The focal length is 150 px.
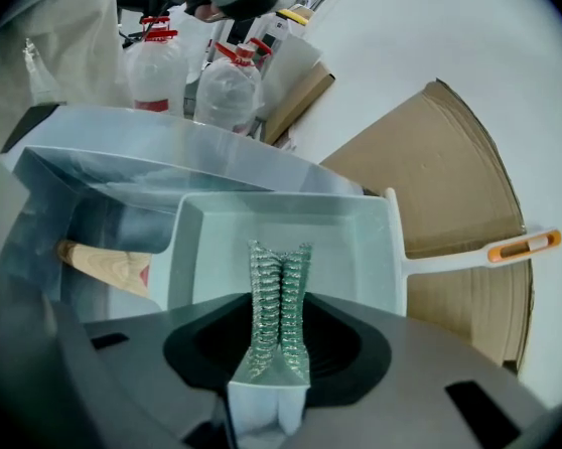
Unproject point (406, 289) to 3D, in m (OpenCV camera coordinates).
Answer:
(0.171, 0.090, 0.165)

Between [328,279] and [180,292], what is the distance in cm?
14.3

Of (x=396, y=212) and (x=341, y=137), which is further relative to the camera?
(x=341, y=137)

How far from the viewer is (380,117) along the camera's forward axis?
279 mm

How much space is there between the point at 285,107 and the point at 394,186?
0.760 meters

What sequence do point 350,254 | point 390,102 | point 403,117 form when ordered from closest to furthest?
point 350,254, point 403,117, point 390,102

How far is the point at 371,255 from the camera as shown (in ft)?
0.433

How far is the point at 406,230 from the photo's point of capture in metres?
0.208

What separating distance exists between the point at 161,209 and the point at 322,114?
609 mm

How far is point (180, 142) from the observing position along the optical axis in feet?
0.326

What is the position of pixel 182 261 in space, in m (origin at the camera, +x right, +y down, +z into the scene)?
(-0.093, 0.035, 0.128)

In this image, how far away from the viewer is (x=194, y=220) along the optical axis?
0.145 meters

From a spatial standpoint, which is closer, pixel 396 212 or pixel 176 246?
pixel 176 246

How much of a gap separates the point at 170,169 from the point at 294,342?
15.5 centimetres

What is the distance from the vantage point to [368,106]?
31.3 centimetres

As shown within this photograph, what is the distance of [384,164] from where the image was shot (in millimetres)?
262

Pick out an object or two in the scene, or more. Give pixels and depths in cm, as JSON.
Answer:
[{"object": "metal scrubber", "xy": [278, 300], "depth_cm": 9.8}, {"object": "pan", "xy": [349, 240], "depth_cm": 15.0}]

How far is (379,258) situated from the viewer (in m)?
0.125
